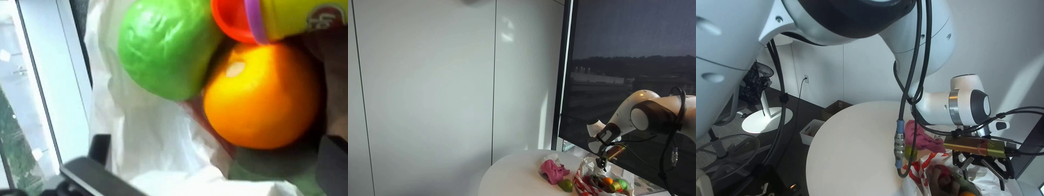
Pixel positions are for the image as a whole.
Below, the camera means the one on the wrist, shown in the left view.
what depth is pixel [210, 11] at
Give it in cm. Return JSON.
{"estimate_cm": 25.3}
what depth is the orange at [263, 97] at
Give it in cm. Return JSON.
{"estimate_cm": 23.9}
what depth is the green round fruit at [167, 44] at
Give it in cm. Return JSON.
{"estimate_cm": 25.1}
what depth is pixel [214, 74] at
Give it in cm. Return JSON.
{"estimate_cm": 26.6}
